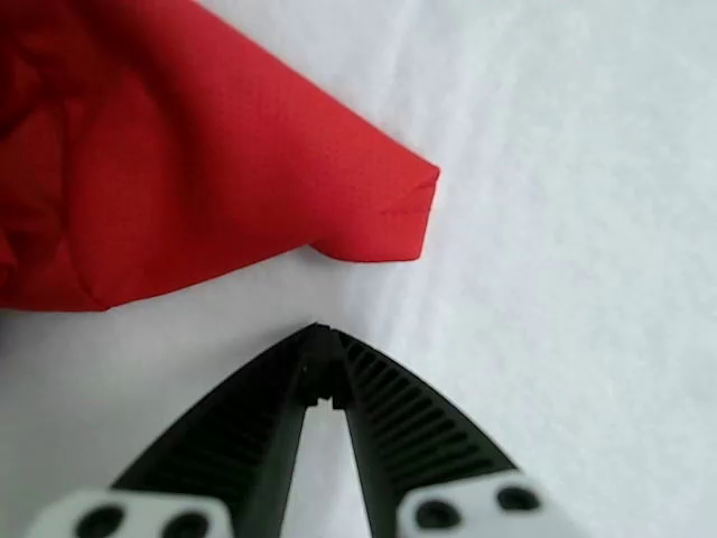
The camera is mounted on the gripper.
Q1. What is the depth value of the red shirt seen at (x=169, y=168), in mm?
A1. I'd estimate 117 millimetres.

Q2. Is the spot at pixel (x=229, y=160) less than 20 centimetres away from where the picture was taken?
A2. yes

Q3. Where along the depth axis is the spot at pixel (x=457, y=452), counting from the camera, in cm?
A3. Approximately 8.7 centimetres.

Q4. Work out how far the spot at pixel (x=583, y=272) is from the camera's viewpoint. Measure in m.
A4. It's roughly 0.122 metres from the lens.

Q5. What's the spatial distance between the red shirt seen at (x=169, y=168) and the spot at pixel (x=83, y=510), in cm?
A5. approx 7.4 centimetres

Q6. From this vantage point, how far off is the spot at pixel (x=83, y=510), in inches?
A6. I'd say 2.7 inches.

